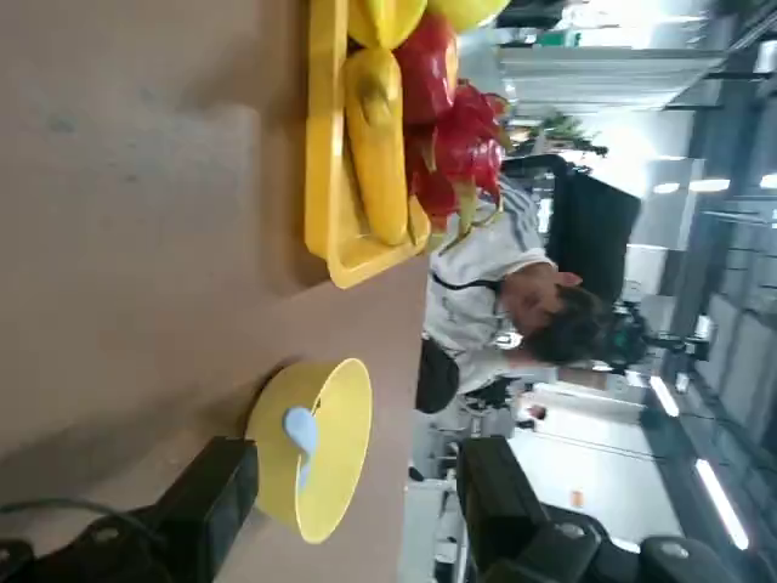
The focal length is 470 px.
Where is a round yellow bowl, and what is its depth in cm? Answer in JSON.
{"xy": [335, 460], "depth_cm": 35.4}
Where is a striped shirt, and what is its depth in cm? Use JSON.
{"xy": [465, 318], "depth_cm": 113.7}
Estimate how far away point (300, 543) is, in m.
0.392
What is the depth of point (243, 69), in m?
0.239
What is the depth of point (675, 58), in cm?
522.5
